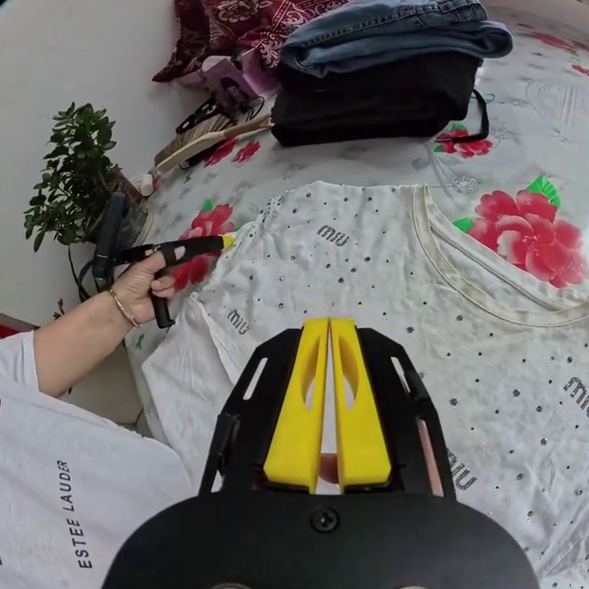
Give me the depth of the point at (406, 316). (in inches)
9.2 inches.
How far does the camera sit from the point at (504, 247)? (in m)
0.208 metres.
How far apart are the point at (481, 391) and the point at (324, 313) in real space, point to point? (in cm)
18.3 centimetres.
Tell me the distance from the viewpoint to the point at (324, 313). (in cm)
28.4 centimetres.
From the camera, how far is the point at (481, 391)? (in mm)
170 millimetres.
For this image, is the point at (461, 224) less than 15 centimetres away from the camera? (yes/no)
No.
